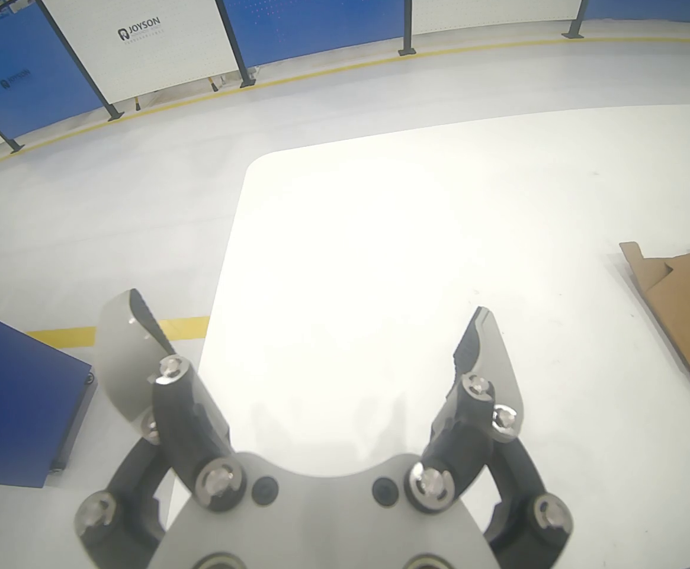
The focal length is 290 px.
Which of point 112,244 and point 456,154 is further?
point 112,244

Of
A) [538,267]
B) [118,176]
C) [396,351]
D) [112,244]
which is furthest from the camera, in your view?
[118,176]

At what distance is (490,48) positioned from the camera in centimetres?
244.4

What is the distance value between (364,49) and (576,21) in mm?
1878

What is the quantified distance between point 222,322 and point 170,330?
3.517 ft

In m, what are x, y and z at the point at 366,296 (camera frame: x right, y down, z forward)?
(0.024, 0.013, 0.324)

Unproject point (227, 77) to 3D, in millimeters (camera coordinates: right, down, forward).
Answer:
(-1209, -2145, 2850)

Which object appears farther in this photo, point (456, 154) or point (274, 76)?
point (274, 76)

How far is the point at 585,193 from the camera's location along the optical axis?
379 millimetres

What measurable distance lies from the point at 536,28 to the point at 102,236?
3920 mm

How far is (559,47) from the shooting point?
7.644 feet

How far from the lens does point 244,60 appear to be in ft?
8.867

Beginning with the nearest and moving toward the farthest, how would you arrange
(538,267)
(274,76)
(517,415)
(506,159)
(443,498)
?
1. (443,498)
2. (517,415)
3. (538,267)
4. (506,159)
5. (274,76)

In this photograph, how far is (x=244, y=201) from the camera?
0.460m

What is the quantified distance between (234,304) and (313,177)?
0.256 metres

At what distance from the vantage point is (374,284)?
0.332 m

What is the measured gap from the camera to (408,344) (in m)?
0.284

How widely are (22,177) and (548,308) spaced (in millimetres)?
4133

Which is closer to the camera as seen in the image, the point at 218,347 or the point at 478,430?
the point at 478,430

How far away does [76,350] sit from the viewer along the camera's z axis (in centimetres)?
119.7

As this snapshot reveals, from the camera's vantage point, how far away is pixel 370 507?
0.059 meters

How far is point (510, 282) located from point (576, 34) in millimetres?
3528

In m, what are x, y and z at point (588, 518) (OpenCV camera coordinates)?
(0.177, 0.169, 0.188)
